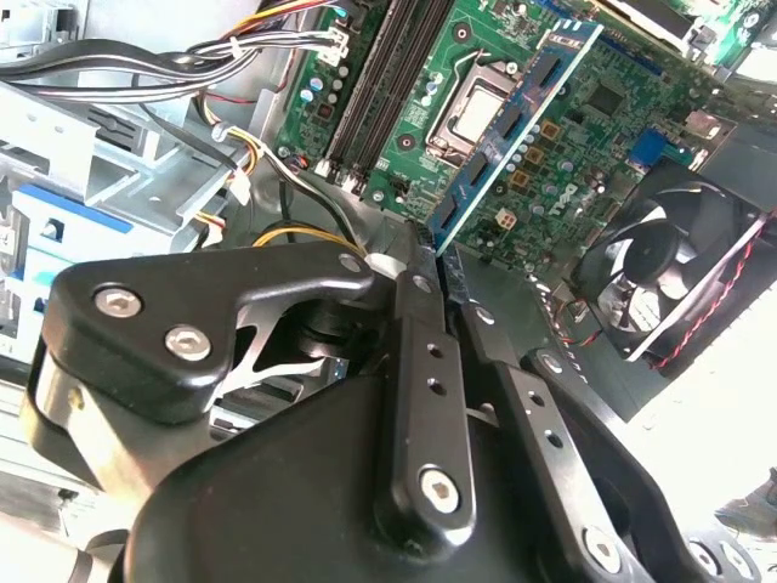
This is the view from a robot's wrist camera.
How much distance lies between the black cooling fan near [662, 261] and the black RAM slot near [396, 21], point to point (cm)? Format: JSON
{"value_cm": 20.4}

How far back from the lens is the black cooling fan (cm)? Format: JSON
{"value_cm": 25.2}

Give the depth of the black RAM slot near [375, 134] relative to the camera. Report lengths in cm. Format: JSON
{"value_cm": 32.2}

